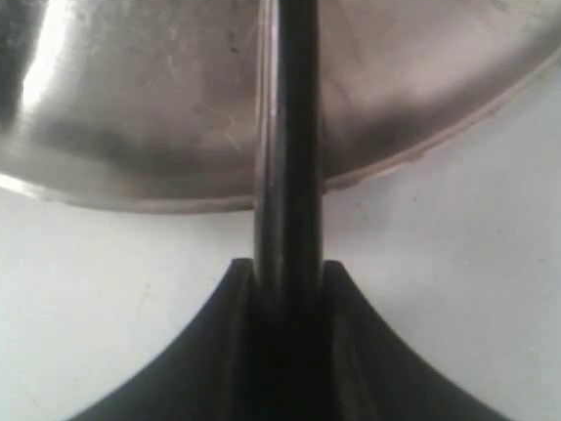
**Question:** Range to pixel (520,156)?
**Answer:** Its depth is about 134 millimeters.

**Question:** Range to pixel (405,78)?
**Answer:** Its depth is about 131 millimeters.

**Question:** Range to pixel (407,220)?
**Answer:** Its depth is about 138 millimeters.

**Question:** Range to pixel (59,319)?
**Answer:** Its depth is about 143 millimeters.

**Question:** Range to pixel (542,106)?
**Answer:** Its depth is about 133 millimeters.

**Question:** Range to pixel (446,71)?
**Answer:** Its depth is about 130 millimeters.

